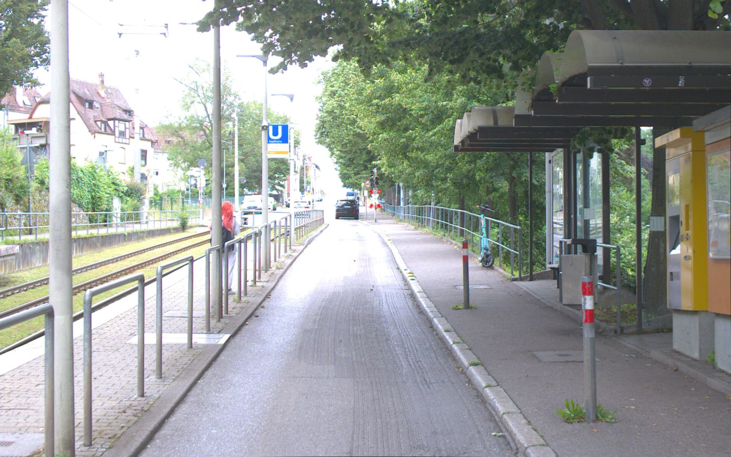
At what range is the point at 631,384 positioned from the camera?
10392mm

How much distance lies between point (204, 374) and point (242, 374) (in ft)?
1.62

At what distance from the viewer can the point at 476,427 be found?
9.02 metres

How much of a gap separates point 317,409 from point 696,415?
106 inches

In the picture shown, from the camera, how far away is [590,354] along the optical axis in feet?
40.8

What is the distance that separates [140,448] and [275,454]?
2.67 feet

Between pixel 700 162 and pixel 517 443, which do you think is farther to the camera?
pixel 700 162

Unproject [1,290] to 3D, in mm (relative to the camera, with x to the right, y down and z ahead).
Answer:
(-9459, 1718, 34106)

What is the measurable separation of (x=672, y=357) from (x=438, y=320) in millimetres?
5880

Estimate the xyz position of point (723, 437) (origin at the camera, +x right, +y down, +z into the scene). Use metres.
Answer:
(2.21, 1.30, 8.02)

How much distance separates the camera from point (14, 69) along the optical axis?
61.6 m

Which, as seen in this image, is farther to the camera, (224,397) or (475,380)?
(475,380)

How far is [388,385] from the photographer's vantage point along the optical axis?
10.8 metres

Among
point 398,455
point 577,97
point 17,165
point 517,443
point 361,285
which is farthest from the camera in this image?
point 17,165

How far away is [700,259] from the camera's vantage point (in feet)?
36.4

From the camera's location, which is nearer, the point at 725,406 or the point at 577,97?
the point at 725,406

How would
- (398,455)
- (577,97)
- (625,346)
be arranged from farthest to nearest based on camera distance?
(625,346), (577,97), (398,455)

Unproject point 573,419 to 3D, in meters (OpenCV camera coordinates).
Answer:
(1.39, 1.28, 8.64)

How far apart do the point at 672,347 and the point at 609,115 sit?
2.33m

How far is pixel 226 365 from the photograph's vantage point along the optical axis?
12078 millimetres

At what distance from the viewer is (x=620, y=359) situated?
39.6ft

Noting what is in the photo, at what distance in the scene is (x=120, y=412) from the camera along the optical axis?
911cm

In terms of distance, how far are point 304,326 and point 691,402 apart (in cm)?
721
